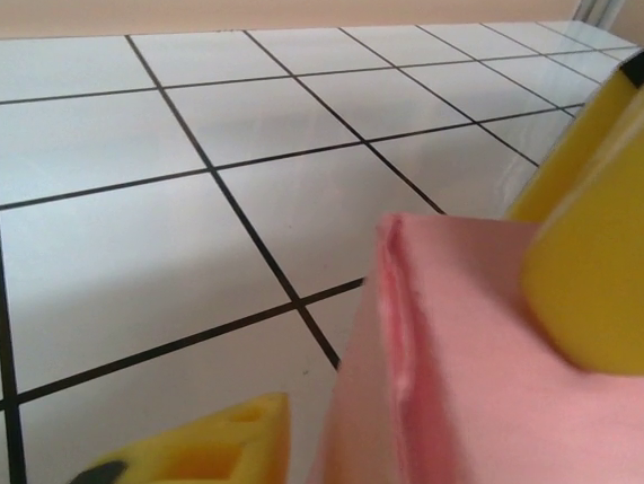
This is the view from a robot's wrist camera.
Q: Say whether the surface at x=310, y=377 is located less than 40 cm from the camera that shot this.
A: yes
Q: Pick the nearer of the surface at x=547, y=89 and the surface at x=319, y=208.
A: the surface at x=319, y=208
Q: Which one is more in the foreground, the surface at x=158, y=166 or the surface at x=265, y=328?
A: the surface at x=265, y=328
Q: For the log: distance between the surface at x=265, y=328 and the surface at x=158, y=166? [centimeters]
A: about 11.8 cm
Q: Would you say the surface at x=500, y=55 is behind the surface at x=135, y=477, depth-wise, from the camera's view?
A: yes
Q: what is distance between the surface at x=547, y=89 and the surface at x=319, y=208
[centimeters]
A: about 29.4 cm
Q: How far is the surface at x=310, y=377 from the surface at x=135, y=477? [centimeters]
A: about 9.9 cm
